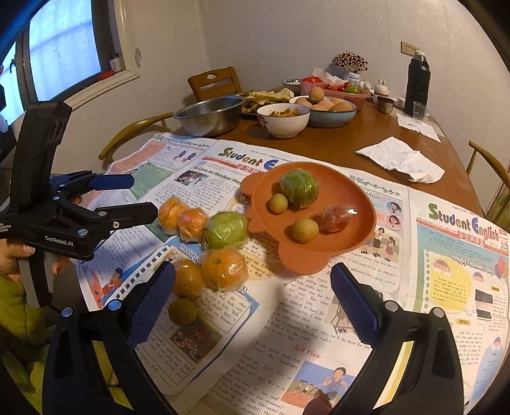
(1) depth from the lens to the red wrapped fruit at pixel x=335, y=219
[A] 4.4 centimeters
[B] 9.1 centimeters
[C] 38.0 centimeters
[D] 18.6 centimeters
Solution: D
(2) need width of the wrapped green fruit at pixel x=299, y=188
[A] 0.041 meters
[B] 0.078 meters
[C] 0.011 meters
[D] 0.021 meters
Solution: A
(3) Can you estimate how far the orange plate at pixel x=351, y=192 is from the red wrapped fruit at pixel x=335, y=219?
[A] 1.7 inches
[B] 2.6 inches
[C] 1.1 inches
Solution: B
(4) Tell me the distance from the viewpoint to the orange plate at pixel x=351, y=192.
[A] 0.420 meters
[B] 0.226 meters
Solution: B
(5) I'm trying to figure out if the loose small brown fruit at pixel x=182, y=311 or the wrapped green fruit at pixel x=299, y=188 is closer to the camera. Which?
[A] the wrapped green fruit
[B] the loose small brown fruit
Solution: B
